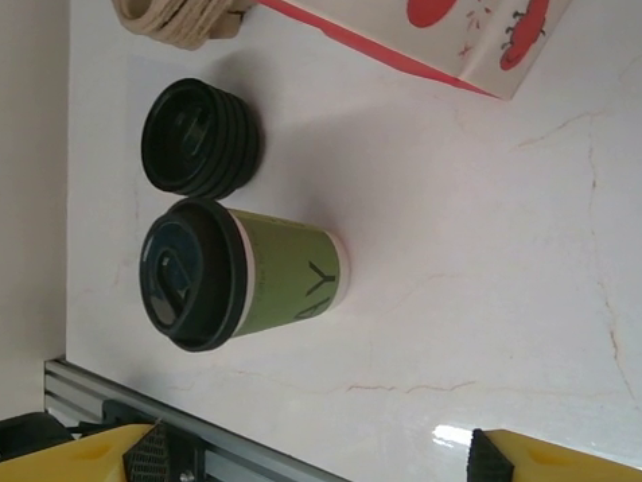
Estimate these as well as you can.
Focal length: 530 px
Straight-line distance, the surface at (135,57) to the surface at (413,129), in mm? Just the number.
389

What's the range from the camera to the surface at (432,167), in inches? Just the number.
12.6

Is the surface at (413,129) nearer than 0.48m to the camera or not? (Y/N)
Y

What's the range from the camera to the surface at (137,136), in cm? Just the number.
57.7

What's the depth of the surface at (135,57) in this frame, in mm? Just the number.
585

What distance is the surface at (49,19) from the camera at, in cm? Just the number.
78.1

